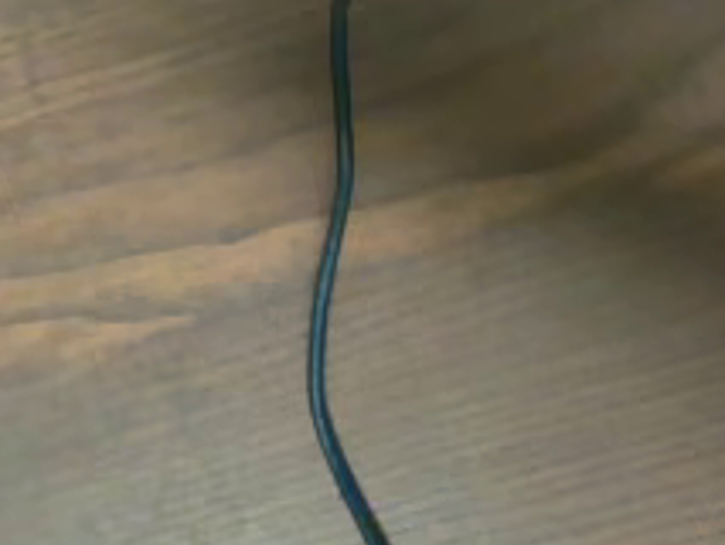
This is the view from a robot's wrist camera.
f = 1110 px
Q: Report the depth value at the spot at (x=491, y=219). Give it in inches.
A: Approx. 13.6in.
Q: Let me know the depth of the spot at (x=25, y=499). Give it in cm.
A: Approx. 32.3cm.
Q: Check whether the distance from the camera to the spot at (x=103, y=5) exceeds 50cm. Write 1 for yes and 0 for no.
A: 0
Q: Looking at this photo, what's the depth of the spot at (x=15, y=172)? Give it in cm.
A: Approx. 34.6cm.
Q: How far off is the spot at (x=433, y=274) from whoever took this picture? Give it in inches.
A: Approx. 13.4in.
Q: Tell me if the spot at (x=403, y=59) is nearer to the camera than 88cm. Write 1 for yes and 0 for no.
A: 1
